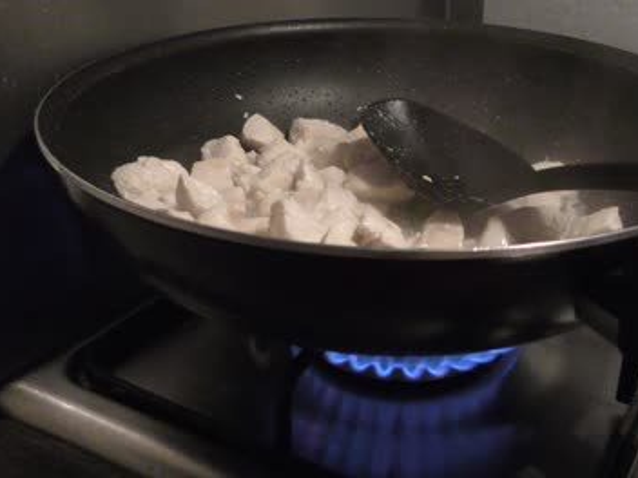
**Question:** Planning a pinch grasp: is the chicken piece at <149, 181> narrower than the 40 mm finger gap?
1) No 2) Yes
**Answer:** 2) Yes

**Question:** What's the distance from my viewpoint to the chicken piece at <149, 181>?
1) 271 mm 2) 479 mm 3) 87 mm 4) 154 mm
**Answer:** 2) 479 mm

